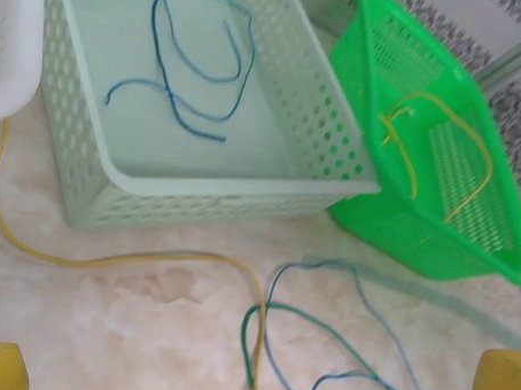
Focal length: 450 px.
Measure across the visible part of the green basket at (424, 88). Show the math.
Real span ≈ 32.8 cm
Edge pixels: (358, 8), (451, 279)
Span in pixels = sqrt((451 - 358)^2 + (279 - 8)^2) = 287 px
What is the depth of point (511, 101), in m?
0.820
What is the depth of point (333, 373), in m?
0.366
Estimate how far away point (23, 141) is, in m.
0.294
